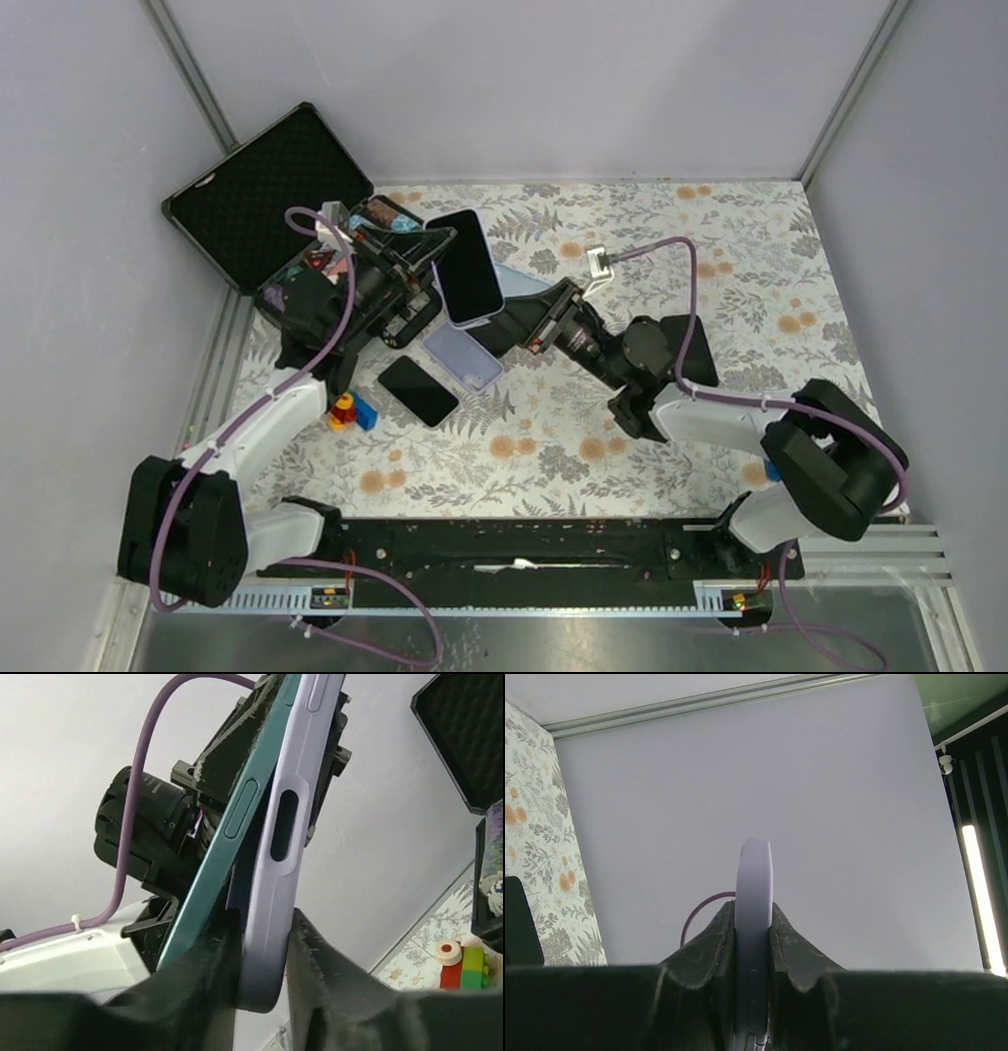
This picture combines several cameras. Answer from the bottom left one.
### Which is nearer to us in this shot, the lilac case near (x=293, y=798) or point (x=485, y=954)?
lilac case near (x=293, y=798)

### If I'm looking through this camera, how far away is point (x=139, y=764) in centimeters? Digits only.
29.6

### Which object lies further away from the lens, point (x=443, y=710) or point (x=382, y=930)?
point (x=382, y=930)

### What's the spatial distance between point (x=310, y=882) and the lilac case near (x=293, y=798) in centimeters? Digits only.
61.2

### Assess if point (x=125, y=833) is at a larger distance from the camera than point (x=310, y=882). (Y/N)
N.

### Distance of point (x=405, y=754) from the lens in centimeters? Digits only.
67.1

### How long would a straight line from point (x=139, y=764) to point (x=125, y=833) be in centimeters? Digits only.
4.7

